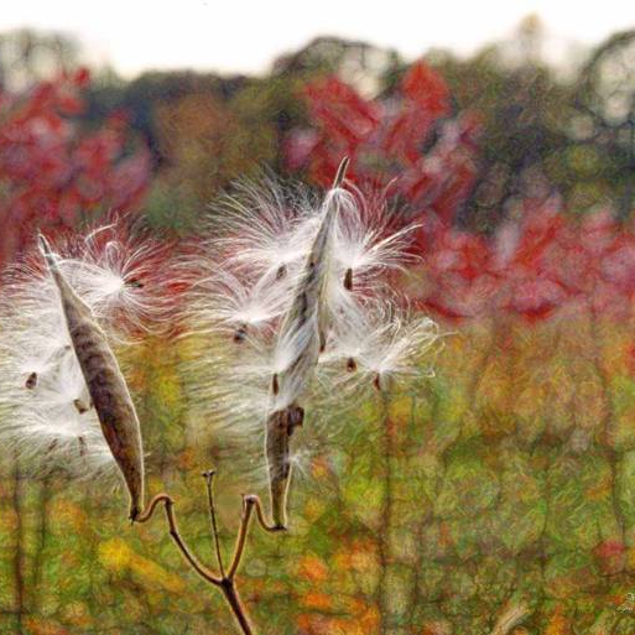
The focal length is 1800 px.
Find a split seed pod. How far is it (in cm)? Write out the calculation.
Pixel: (302, 347)
Endpoints: (275, 522), (344, 159)
Apparent span = √((344 − 275)² + (522 − 159)²) = 369 px
Actual span ≈ 10.9 cm
Distance from the camera = focal length × actual span / apparent span = 1800 × 10.9 / 369 = 53.2 cm
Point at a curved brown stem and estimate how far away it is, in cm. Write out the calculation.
Pixel: (176, 535)
Endpoints: (151, 499), (212, 583)
Apparent span = √((212 − 151)² + (583 − 499)²) = 104 px
Actual span ≈ 3.1 cm
Distance from the camera = focal length × actual span / apparent span = 1800 × 3.1 / 104 = 53.7 cm
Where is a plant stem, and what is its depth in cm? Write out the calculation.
Pixel: (213, 518)
Endpoints: (207, 470), (222, 577)
Apparent span = √((222 − 207)² + (577 − 470)²) = 108 px
Actual span ≈ 3.2 cm
Distance from the camera = focal length × actual span / apparent span = 1800 × 3.2 / 108 = 53.3 cm
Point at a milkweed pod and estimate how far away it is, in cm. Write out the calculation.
Pixel: (103, 385)
Endpoints: (38, 234), (142, 506)
Apparent span = √((142 − 38)² + (506 − 234)²) = 291 px
Actual span ≈ 8.6 cm
Distance from the camera = focal length × actual span / apparent span = 1800 × 8.6 / 291 = 53.2 cm
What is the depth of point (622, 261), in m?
0.555
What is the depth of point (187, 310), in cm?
53.8
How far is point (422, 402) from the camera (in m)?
0.549
